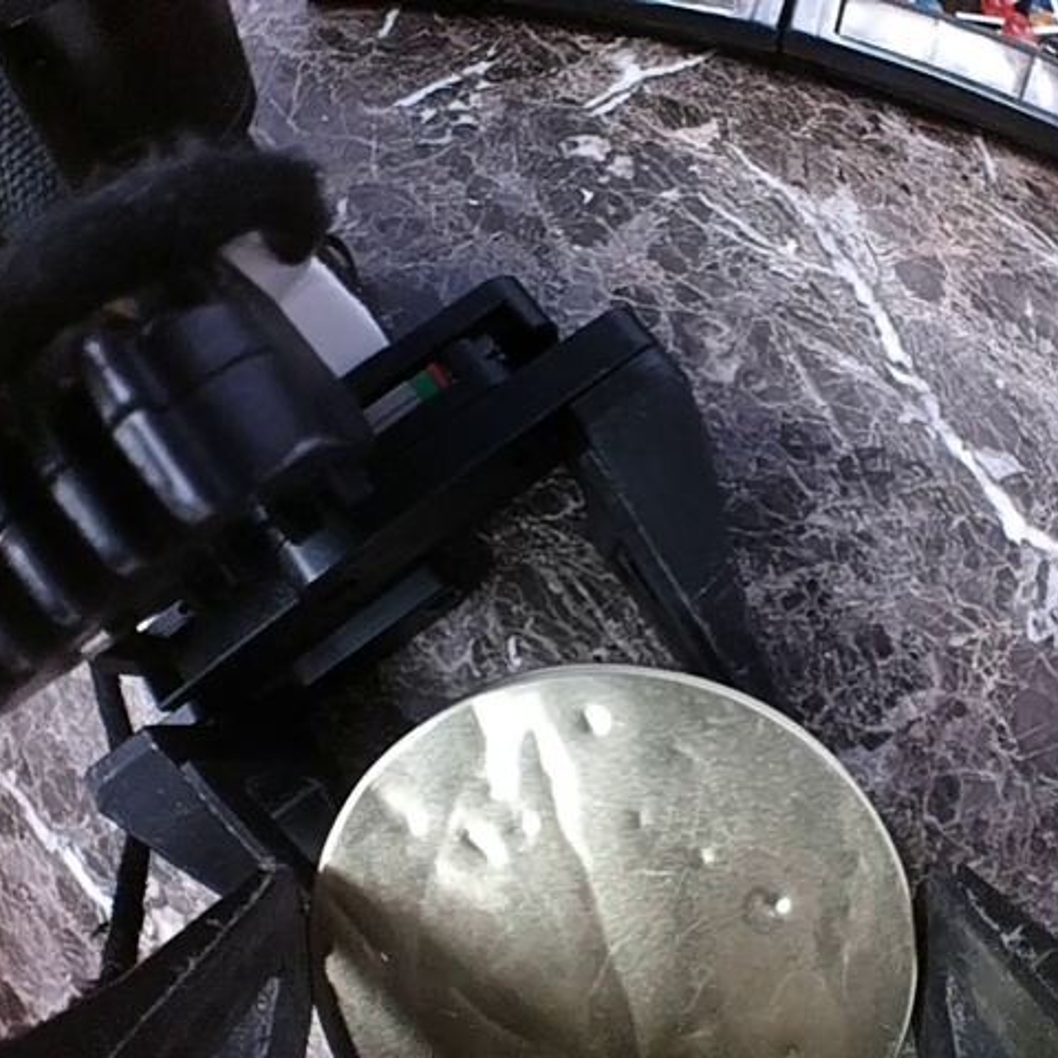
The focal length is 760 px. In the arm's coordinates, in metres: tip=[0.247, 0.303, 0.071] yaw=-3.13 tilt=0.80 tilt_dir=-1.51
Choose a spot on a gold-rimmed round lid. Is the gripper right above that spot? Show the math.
Gold-rimmed round lid: at (600, 860)
Spot straight below the gripper: (610, 913)
Offset right in the picture ≈ -0.001 m
Offset up in the picture ≈ 0.008 m
Picture right, in the arm's axes = (cos(yaw), sin(yaw)) = (cos(-3.13), sin(-3.13)) = (-1.000, -0.012)
Picture up, in the arm's axes = (-sin(yaw), cos(yaw)) = (0.012, -1.000)
Move = offset right * picture right + offset up * picture up = -0.001 * (-1.000, -0.012) + 0.008 * (0.012, -1.000) = (0.001, -0.008) m
Goal = tip + move = (0.247, 0.303) + (0.001, -0.008) = (0.248, 0.295) m
Length of the move = sqrt(0.001^2 + (-0.008)^2) = 0.008 m
Lined up (within 0.02 m)? 0.008 < 0.02, so yes
